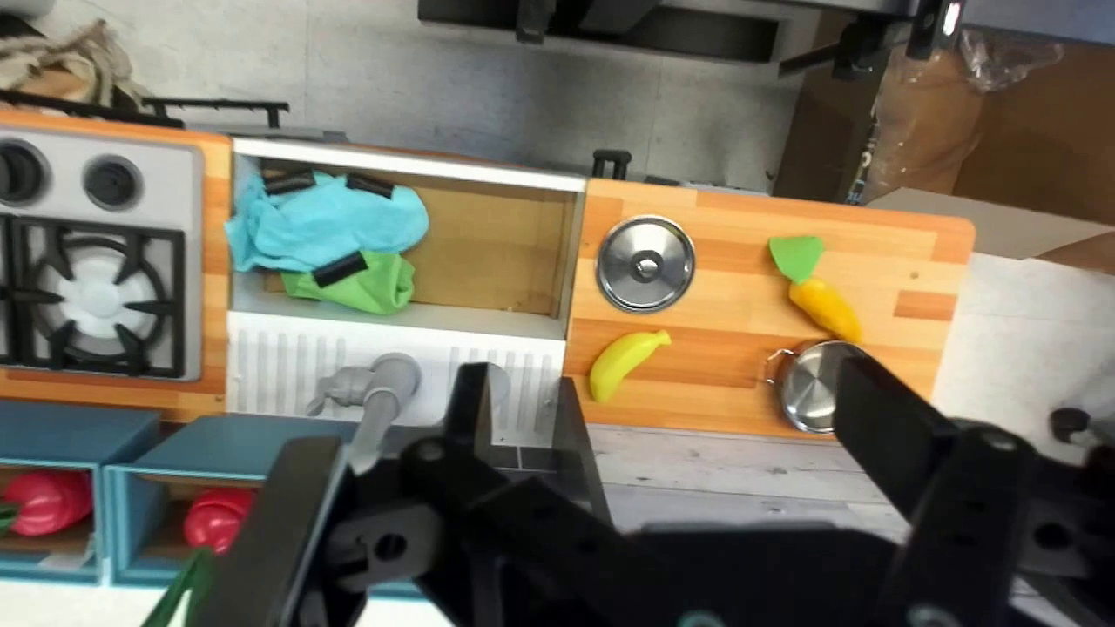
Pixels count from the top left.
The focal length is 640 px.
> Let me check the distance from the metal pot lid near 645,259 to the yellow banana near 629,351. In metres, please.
0.091
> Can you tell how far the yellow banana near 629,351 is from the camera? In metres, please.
0.628
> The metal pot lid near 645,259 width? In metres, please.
0.096
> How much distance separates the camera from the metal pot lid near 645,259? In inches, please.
24.4
